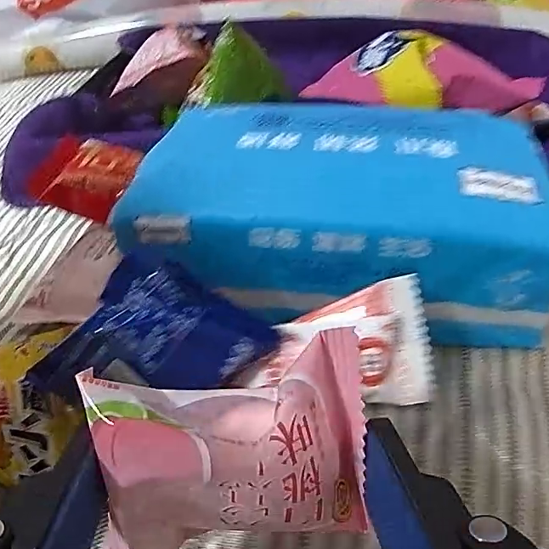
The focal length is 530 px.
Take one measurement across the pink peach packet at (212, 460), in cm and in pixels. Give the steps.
Actual span ~ 5.5 cm
Edge pixels: (104, 480), (365, 434)
Apparent span = sqrt((365 - 104)**2 + (480 - 434)**2) = 265 px
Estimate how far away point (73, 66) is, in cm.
45.5
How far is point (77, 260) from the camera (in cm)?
22.4
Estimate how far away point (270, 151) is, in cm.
18.0
